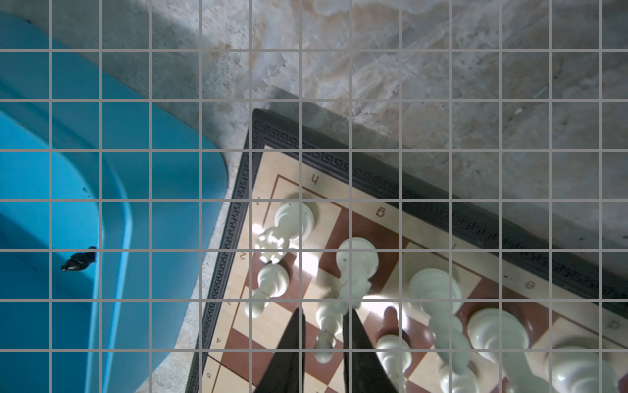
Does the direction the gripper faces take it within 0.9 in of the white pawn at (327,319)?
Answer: Yes
